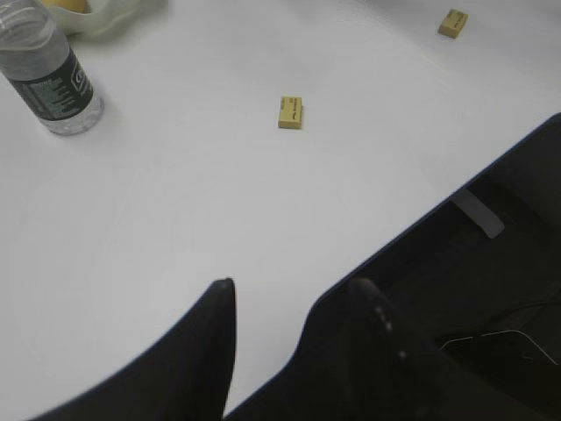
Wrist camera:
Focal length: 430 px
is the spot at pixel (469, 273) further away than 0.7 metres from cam yes
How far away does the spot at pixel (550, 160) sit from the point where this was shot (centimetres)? 96.8 centimetres
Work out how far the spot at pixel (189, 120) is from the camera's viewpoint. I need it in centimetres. 43.0 centimetres
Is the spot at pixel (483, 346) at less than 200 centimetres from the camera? yes
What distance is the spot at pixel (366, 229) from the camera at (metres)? 0.365 metres
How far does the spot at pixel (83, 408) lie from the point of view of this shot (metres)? 0.063 metres
